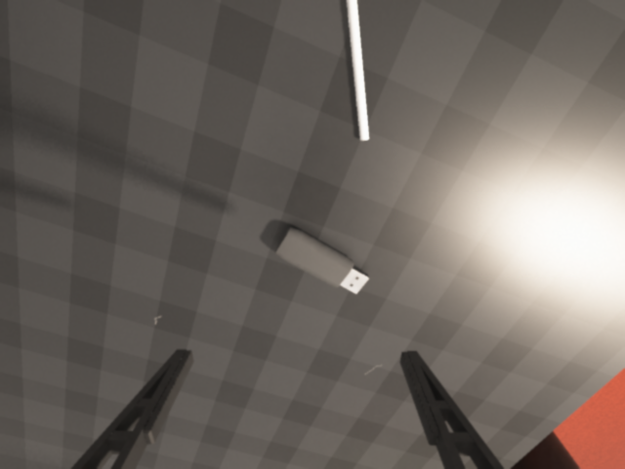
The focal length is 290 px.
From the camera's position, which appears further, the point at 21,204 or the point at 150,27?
the point at 21,204

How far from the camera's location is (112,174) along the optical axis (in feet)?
0.463

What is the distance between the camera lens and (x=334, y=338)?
0.591ft

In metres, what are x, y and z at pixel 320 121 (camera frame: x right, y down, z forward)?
(0.004, -0.051, 0.130)

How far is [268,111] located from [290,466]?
268 mm

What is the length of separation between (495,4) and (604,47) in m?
0.050

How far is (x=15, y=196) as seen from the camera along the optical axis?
147 millimetres

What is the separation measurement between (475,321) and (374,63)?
154 mm

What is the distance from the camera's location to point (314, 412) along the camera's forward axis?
0.684 feet

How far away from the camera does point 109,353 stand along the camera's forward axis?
18.9 centimetres

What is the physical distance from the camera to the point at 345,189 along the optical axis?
0.142 m

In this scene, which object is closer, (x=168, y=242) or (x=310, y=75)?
(x=310, y=75)

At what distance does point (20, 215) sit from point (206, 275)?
10.0 cm

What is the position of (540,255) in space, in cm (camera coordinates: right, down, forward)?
(12.3, 1.1, 15.4)

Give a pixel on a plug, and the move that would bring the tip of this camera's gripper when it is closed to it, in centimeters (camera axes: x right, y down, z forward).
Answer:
[320,260], offset (0.9, -2.7, 5.2)

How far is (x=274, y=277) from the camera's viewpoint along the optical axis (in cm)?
16.3

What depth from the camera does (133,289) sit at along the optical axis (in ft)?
0.552
